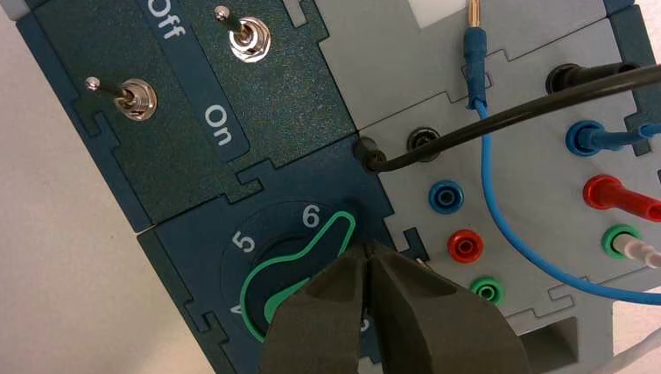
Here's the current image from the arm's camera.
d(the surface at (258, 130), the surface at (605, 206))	13.8 cm
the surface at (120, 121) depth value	15.7 cm
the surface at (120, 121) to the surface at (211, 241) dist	6.3 cm
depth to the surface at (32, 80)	24.8 cm
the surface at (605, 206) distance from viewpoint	13.8 cm
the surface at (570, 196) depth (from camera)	14.2 cm
